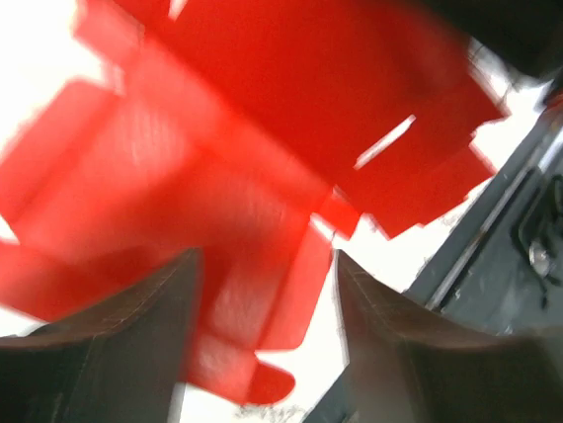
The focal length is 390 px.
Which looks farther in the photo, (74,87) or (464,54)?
(74,87)

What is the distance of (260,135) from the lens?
0.207 meters

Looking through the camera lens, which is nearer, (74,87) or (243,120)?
(74,87)

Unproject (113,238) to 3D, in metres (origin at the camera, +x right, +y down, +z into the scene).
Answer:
(-0.072, 0.012, 0.165)

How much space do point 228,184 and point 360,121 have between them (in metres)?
0.072

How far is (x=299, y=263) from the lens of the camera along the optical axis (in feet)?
0.706

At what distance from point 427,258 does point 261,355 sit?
0.150 m

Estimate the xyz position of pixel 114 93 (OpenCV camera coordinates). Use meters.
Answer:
(-0.077, -0.054, 0.177)

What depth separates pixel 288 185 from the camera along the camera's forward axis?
21.5 cm

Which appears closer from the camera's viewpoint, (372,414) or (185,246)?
(372,414)

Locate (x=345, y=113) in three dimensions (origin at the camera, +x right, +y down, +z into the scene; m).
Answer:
(0.031, -0.048, 0.188)

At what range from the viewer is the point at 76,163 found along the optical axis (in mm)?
163

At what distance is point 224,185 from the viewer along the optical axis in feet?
0.640

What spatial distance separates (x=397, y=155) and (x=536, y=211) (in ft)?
0.841

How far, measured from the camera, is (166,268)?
12.4 centimetres

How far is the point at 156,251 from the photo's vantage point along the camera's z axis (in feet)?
0.576

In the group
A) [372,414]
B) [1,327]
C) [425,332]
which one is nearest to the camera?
[425,332]

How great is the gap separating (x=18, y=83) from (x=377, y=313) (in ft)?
0.544

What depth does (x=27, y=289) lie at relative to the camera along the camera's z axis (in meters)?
0.146

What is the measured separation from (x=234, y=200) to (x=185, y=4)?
3.63 inches

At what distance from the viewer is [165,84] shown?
188 mm

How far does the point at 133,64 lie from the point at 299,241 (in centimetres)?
12.3

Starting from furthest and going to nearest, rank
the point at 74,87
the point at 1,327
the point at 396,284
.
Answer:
the point at 396,284 → the point at 74,87 → the point at 1,327
